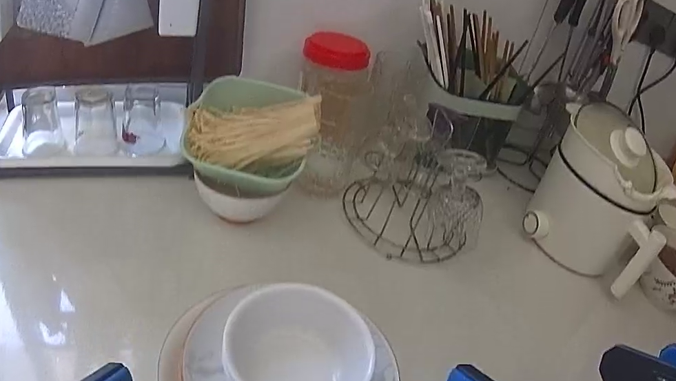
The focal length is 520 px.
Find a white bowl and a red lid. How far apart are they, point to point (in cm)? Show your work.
White bowl: at (297, 347), depth ≈ 44.4 cm
Red lid: at (327, 48), depth ≈ 64.6 cm
Gap across the image ≈ 35.2 cm
Depth gap = 64.6 - 44.4 = 20.2 cm
Distance = √(gap across the image² + depth gap²) = √(35.2² + 20.2²) = 40.6 cm
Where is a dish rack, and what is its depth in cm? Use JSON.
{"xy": [25, 57], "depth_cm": 57.3}
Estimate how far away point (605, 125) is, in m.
0.607
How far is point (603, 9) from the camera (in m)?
0.596
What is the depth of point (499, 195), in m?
0.768
